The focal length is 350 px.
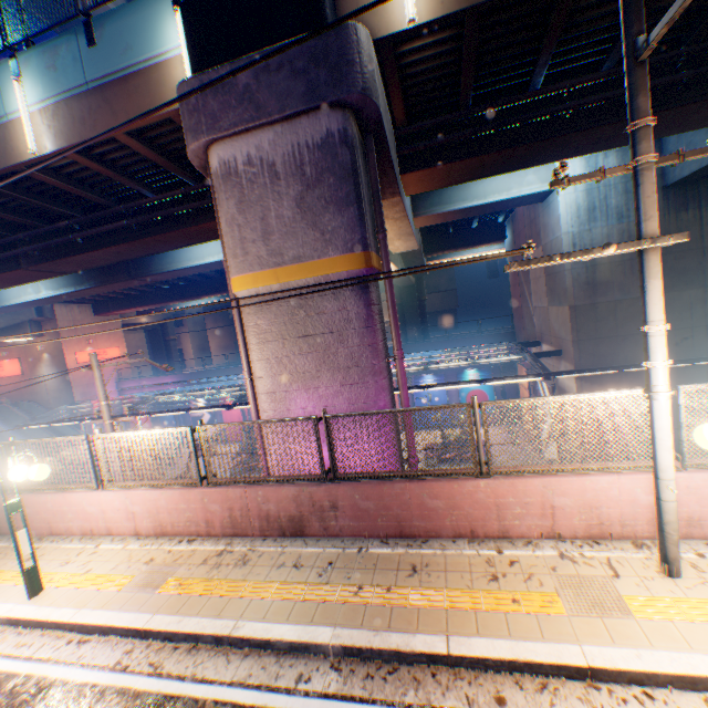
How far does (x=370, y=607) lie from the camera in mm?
4672

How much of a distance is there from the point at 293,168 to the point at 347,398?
488cm

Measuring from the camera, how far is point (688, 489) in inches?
193

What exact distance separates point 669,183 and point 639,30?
13.2 m

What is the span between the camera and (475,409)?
5.55 meters

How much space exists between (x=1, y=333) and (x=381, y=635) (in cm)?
3793

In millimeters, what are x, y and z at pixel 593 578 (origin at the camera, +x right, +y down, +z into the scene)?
(3121, 2919, 4613)

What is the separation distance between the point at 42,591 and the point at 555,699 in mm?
7746

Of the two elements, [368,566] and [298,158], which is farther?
[298,158]

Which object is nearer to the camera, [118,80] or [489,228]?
[118,80]

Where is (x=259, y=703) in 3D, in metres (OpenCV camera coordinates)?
(-1.04, 3.83, 3.89)

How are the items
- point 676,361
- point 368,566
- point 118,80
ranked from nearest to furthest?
point 368,566
point 118,80
point 676,361

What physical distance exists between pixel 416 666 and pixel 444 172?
458 inches

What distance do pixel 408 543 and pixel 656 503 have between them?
343cm

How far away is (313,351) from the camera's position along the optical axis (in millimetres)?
7668

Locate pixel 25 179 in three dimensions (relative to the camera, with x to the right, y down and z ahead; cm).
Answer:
(-1034, -549, 1116)

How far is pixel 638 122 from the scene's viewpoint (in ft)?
12.9

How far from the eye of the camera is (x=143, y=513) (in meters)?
7.21

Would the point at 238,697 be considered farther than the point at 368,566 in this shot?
No

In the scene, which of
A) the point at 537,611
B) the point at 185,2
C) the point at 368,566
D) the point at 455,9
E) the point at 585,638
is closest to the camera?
the point at 585,638

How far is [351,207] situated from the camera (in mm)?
7074

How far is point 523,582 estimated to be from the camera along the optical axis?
15.5 feet

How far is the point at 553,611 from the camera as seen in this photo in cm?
421
